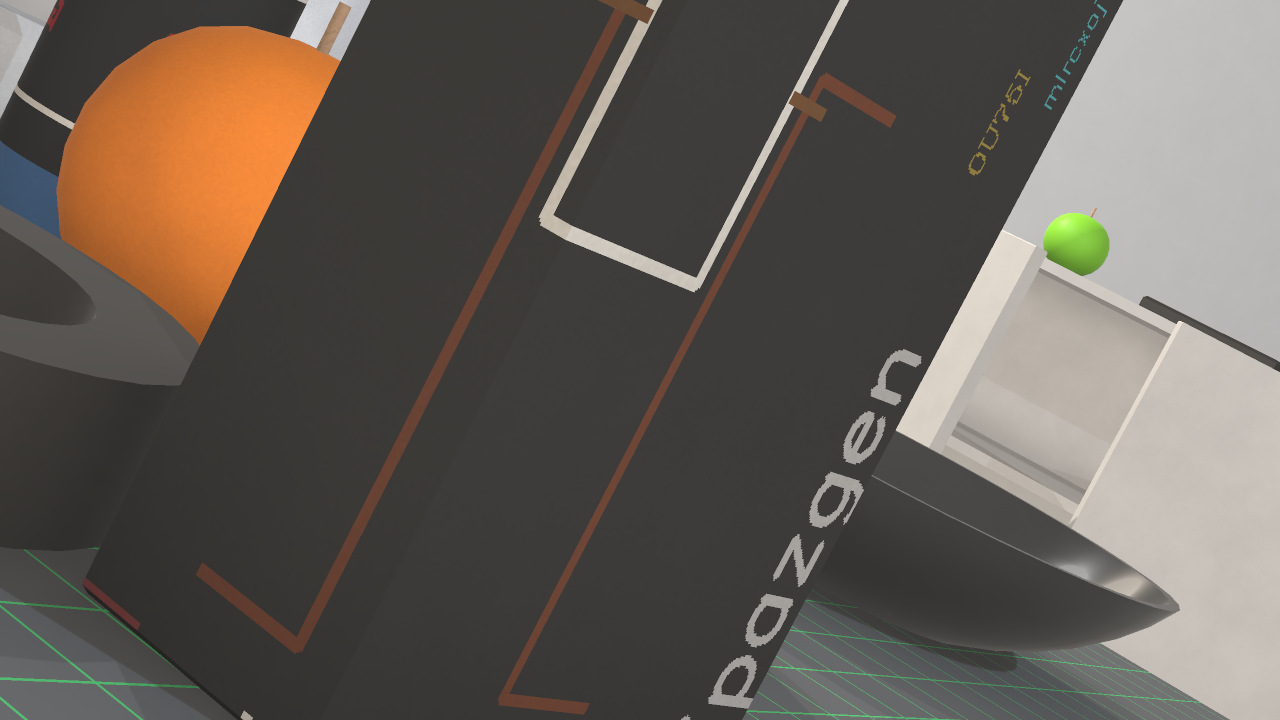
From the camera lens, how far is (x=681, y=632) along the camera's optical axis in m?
0.306

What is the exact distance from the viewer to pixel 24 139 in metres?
0.485

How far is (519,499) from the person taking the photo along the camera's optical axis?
0.873 feet

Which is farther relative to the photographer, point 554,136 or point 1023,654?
point 1023,654

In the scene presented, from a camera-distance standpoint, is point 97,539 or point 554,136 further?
point 97,539

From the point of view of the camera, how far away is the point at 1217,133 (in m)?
4.568

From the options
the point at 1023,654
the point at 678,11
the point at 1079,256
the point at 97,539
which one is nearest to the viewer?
the point at 678,11

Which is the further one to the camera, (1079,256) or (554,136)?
(1079,256)

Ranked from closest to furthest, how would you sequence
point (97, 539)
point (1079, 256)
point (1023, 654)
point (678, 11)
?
1. point (678, 11)
2. point (97, 539)
3. point (1023, 654)
4. point (1079, 256)

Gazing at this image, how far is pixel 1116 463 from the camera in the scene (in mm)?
1840

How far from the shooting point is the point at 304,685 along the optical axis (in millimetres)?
259

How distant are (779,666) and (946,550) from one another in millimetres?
87

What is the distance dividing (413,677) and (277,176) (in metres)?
0.163

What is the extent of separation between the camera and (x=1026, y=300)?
228.8 cm

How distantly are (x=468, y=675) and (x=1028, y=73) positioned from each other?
0.362ft

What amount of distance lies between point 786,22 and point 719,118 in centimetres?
1.4

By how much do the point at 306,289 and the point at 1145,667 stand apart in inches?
65.79

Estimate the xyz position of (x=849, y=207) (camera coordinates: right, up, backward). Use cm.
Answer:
(2.6, 1.9, -29.0)

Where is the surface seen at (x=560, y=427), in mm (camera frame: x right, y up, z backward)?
(-9, -8, -266)

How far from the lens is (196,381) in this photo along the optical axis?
277 mm

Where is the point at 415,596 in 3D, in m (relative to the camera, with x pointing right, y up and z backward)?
(-0.025, -0.027, -0.260)

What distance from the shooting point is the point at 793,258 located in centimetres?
28.6

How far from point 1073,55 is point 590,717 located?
0.111m
